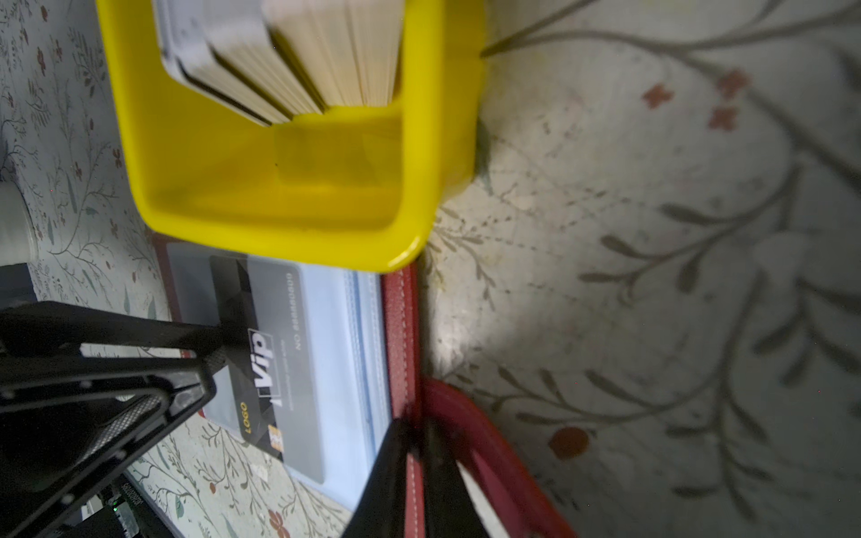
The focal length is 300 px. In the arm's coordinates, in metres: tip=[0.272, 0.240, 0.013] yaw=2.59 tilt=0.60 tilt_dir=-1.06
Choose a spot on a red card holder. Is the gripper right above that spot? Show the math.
Red card holder: at (423, 396)
Where the gripper would land: (419, 436)
Gap right in the picture ≈ 0.000 m
Gap up in the picture ≈ 0.013 m
Picture right, in the arm's axes = (cos(yaw), sin(yaw)) = (cos(2.59), sin(2.59)) = (-0.852, 0.524)
Picture up, in the arm's axes = (-sin(yaw), cos(yaw)) = (-0.524, -0.852)
Move = gap right × picture right + gap up × picture up = 0.000 × (-0.852, 0.524) + 0.013 × (-0.524, -0.852) = (-0.007, -0.011) m
New position = tip + move = (0.272, 0.240) + (-0.007, -0.011) = (0.265, 0.229) m
Distance to move = √((-0.007)² + (-0.011)²) = 0.013 m
Lined up (within 0.02 m)? 0.013 < 0.02, so yes
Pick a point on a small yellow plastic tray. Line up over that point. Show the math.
Small yellow plastic tray: at (327, 189)
Where the gripper would land: (419, 436)
Gap right in the picture ≈ -0.036 m
Gap up in the picture ≈ 0.072 m
Picture right, in the arm's axes = (cos(yaw), sin(yaw)) = (cos(2.59), sin(2.59)) = (-0.852, 0.524)
Picture up, in the arm's axes = (-sin(yaw), cos(yaw)) = (-0.524, -0.852)
Move = gap right × picture right + gap up × picture up = -0.036 × (-0.852, 0.524) + 0.072 × (-0.524, -0.852) = (-0.007, -0.080) m
New position = tip + move = (0.272, 0.240) + (-0.007, -0.080) = (0.265, 0.160) m
Distance to move = √((-0.007)² + (-0.080)²) = 0.080 m
Lined up already (within 0.02 m)? 0.080 ≥ 0.02, so no
